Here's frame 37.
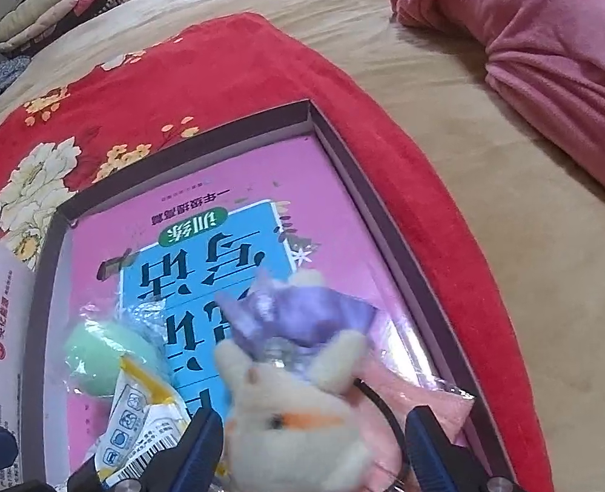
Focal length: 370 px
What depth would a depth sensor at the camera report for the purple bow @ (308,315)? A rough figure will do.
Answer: The purple bow @ (308,315) sits about 144 mm away.
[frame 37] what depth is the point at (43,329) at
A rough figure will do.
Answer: Around 201 mm.
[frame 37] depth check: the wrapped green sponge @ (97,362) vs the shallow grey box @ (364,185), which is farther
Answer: The shallow grey box is farther.
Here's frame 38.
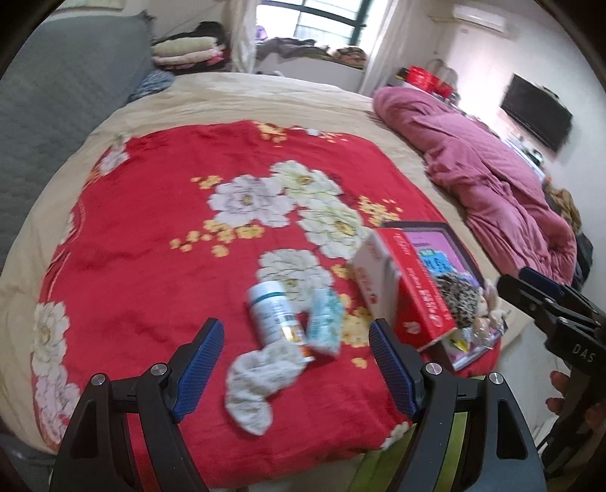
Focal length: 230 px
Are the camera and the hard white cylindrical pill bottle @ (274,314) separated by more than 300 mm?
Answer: no
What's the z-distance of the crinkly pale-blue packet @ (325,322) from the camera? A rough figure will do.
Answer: Estimated at 256 mm.
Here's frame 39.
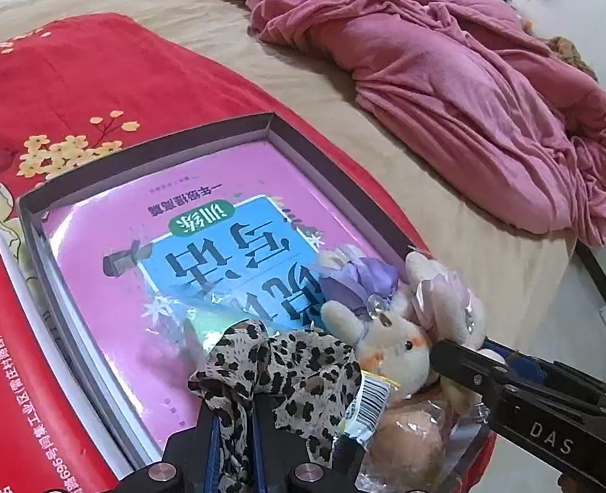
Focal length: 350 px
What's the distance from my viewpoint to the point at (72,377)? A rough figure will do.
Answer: It's 103 mm away.
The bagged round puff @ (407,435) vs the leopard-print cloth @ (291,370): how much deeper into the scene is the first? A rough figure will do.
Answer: by 35 mm
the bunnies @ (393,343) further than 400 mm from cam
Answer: no
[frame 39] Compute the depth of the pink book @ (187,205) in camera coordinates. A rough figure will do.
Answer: Its depth is about 247 mm.
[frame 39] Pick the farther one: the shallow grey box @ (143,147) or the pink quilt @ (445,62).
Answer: Probably the pink quilt.
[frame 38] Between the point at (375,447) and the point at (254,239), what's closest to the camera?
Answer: The point at (375,447) is closest.
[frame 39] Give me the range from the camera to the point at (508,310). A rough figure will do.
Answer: I'd say 326 mm.
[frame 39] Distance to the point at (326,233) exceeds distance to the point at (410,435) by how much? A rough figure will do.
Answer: Estimated 115 mm.
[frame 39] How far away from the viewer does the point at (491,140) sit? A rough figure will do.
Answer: 380 mm, roughly.
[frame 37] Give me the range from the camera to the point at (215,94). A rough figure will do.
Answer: The camera is 373 mm from the point at (215,94).
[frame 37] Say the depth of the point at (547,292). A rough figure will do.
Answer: Close to 177 mm.
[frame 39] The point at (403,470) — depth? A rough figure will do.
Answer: That's 150 mm.
